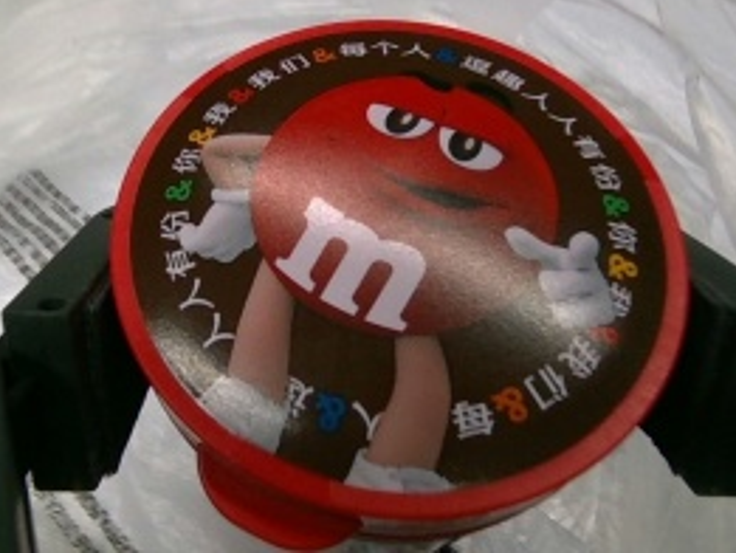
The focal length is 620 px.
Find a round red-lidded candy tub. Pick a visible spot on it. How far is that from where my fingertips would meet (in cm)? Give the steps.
Where the fingertips would meet: pixel (365, 249), depth ≈ 11.2 cm
Round red-lidded candy tub: pixel (399, 272), depth ≈ 7.1 cm
Ahead = object depth − fingertip depth = 7.1 − 11.2 = -4.1 cm
Right of the fingertips ≈ 0.1 cm
Down from the fingertips ≈ 0.0 cm
Straight-line distance = √(ahead² + right² + down²) = √((-4.1)² + 0.1² + 0.0²) = 4.1 cm
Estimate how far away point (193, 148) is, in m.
0.080
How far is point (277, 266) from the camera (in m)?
0.071
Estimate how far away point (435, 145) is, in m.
0.080
